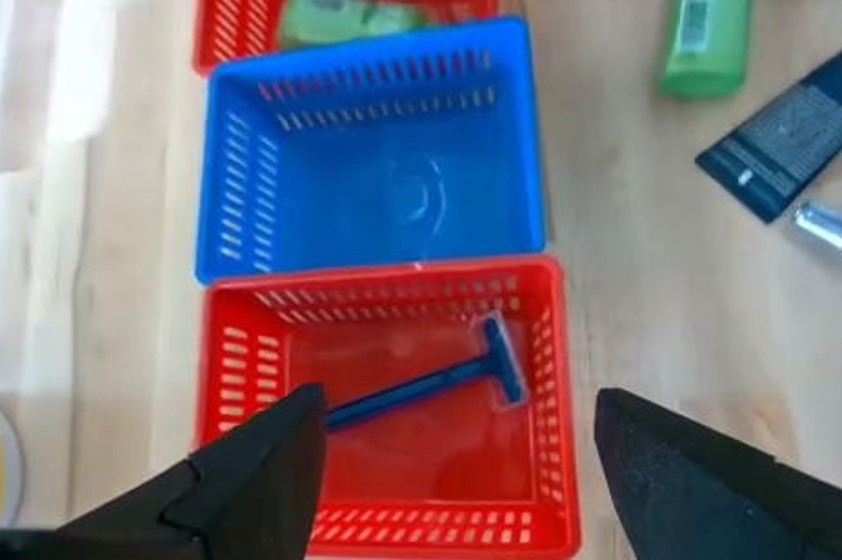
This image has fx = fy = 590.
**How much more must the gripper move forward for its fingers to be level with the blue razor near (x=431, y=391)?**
14.5 cm

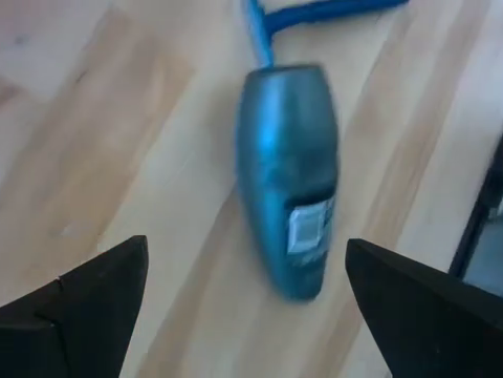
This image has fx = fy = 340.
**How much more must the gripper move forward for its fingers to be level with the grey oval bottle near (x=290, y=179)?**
3.8 cm

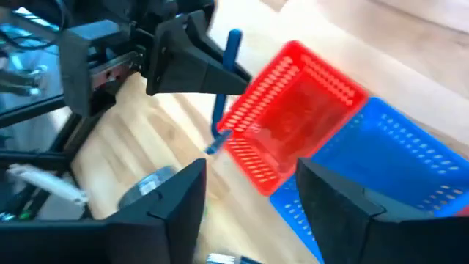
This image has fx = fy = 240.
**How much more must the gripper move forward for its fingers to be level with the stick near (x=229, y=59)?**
10.3 cm

